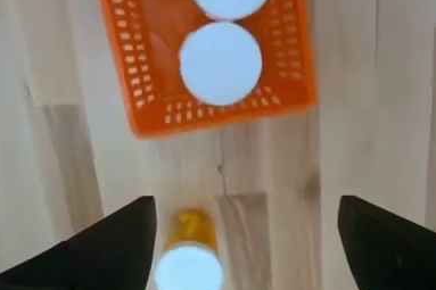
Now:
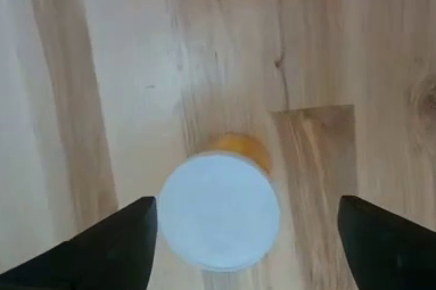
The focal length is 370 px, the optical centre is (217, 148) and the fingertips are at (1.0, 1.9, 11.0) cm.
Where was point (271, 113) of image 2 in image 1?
[215, 197]
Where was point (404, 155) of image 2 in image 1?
[296, 221]
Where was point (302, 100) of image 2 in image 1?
[234, 190]
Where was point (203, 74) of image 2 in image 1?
[170, 174]
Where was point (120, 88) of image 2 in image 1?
[113, 181]
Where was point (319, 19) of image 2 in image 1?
[245, 142]
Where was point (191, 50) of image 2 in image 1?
[163, 159]
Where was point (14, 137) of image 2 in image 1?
[31, 209]
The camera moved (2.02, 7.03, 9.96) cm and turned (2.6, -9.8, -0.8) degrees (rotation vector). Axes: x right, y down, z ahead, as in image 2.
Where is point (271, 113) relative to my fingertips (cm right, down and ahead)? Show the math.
In image 1: (215, 197)
Lens distortion: small
Without the rotation = (215, 197) rotated by (-2.6, 9.8, 0.8) degrees = (278, 215)
Shift in y = 215 - 113 = 102 px
Pixels from centre = 215 - 148 = 67 px
Depth = (focal length * move down - pixels from centre * move ahead) / shift = (370 * 7.03 - 67 * 9.96) / 102 = (2601.1 - 667.32) / 102 = 1933.78 / 102 = 19.0 cm
Right of the camera = (x - centre x) * depth / focal length = (271 - 217) * 19.0 / 370 = 2.8 cm
Down from the camera = (y - centre y) * depth / focal length = (113 - 148) * 19.0 / 370 = -1.8 cm
Offset = (right, down, depth) - fingertips = (2.8, -1.8, 19.0) - (1.0, 1.9, 11.0) = (1.8, -3.7, 8.0) cm
Between the fingers? no
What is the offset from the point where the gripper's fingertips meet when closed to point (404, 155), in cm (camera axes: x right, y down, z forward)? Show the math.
In image 1: (296, 221)
Lens distortion: small
Without the rotation = (296, 221) rotated by (-2.6, 9.8, 0.8) degrees = (365, 245)
Shift in y = 245 - 155 = 90 px
Pixels from centre = 245 - 148 = 97 px
Depth = (focal length * move down - pixels from centre * move ahead) / shift = (370 * 7.03 - 97 * 9.96) / 90 = (2601.1 - 966.12) / 90 = 1634.98 / 90 = 18.2 cm
Right of the camera = (x - centre x) * depth / focal length = (404 - 217) * 18.2 / 370 = 9.2 cm
Down from the camera = (y - centre y) * depth / focal length = (155 - 148) * 18.2 / 370 = 0.3 cm
Offset = (right, down, depth) - fingertips = (9.2, 0.3, 18.2) - (1.0, 1.9, 11.0) = (8.2, -1.6, 7.2) cm
Between the fingers? no
